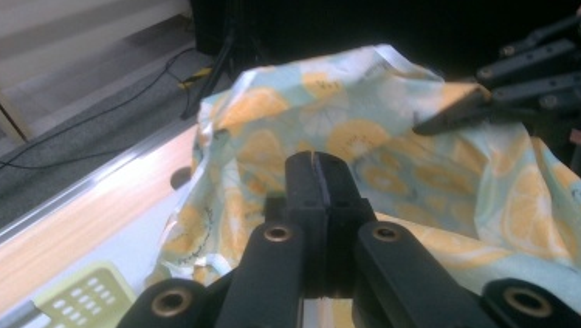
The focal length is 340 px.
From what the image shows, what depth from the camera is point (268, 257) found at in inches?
2.57

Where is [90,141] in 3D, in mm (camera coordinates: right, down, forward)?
(-849, -95, 1393)

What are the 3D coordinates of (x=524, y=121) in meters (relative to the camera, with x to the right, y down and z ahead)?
(0.147, -0.027, 0.214)

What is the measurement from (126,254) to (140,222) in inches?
1.80

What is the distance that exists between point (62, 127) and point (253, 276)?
1693mm

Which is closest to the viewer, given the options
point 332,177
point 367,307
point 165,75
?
point 367,307

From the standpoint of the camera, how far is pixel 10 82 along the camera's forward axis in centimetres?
121.5

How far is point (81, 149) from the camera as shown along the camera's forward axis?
1360mm

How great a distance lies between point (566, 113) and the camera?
201 mm

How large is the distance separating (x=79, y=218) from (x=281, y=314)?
19.49 inches

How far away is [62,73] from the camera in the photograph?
5.394ft

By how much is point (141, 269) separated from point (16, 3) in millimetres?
1250

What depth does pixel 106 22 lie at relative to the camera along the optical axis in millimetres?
1418

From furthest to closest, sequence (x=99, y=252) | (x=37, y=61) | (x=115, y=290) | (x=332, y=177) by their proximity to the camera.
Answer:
(x=37, y=61)
(x=99, y=252)
(x=115, y=290)
(x=332, y=177)

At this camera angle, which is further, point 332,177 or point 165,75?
point 165,75

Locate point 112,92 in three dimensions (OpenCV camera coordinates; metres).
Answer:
(-0.868, -0.351, 1.600)

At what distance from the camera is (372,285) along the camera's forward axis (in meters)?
0.065

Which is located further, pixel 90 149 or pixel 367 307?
pixel 90 149

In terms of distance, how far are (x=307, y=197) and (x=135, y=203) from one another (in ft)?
1.478

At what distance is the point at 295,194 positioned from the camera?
0.285 ft

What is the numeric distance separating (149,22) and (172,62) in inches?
9.43

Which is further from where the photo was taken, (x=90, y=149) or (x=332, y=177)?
(x=90, y=149)

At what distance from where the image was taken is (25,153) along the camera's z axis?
1.314m
